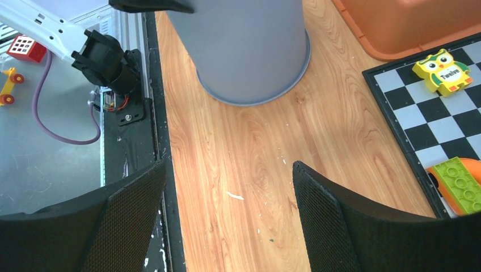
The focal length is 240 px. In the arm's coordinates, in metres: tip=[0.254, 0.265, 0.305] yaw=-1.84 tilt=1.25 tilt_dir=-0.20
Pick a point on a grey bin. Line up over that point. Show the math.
Grey bin: at (244, 37)
Where the gripper would land: (270, 207)
Gap right in the picture ≈ -0.009 m
Gap up in the picture ≈ 0.205 m
Picture right, in the arm's axes = (cos(yaw), sin(yaw)) = (cos(-1.84), sin(-1.84)) = (-0.266, -0.964)
Picture up, in the arm's axes = (-sin(yaw), cos(yaw)) = (0.964, -0.266)
Move = gap right · picture right + gap up · picture up = -0.009 · (-0.266, -0.964) + 0.205 · (0.964, -0.266) = (0.200, -0.046) m
Goal = tip + move = (0.254, 0.265) + (0.200, -0.046) = (0.454, 0.219) m
Distance to move = √(0.200² + (-0.046)²) = 0.205 m
Already lined up (within 0.02 m)? 0.205 ≥ 0.02, so no
